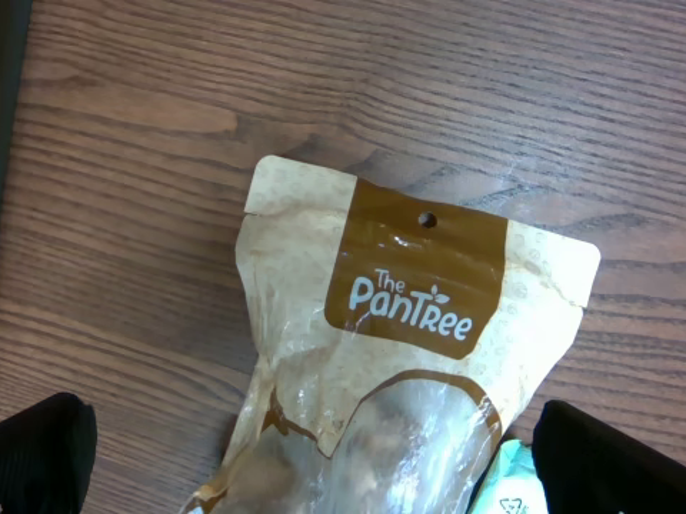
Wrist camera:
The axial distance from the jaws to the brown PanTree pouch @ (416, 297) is 8.6 centimetres.
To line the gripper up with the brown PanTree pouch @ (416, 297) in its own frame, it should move 4.3 centimetres to the right and 2.2 centimetres down.
